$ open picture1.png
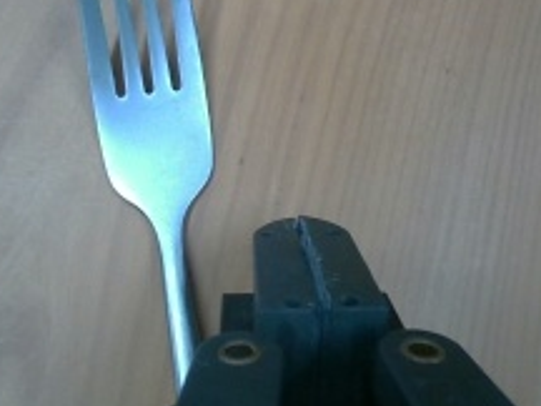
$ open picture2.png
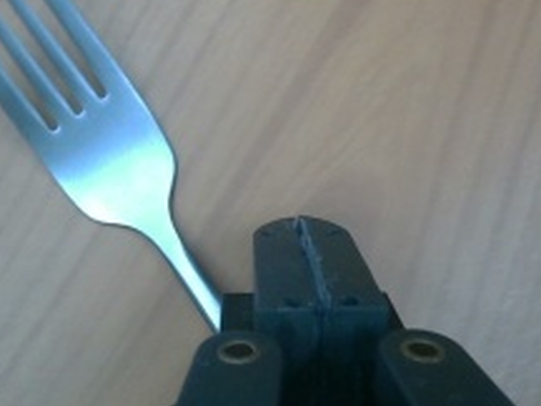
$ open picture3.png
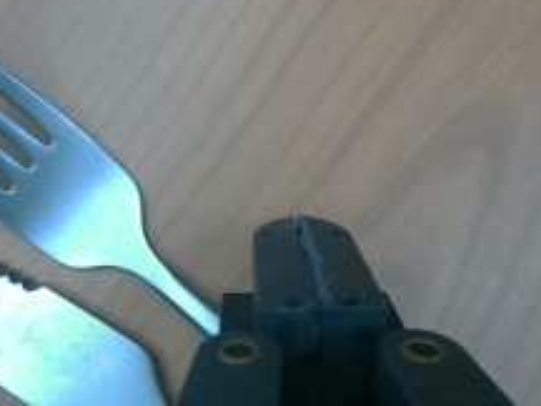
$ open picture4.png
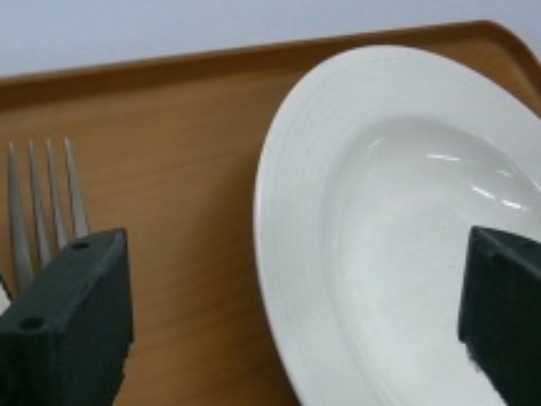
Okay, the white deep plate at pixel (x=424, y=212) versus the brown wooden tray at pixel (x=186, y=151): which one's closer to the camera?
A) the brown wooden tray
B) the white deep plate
A

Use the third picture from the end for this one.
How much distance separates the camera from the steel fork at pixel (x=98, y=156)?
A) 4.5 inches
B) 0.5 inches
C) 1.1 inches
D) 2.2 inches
A

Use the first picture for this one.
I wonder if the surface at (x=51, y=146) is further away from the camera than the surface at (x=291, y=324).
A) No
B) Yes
B

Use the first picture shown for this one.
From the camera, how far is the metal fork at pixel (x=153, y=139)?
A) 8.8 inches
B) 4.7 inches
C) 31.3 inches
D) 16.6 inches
B

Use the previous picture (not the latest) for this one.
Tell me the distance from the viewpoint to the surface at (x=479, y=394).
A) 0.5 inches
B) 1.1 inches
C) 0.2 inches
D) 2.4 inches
D

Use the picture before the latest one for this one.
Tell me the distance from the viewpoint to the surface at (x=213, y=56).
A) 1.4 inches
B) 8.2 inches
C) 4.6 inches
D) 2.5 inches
C

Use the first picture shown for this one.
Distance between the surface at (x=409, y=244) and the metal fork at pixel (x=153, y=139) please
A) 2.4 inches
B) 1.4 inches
A

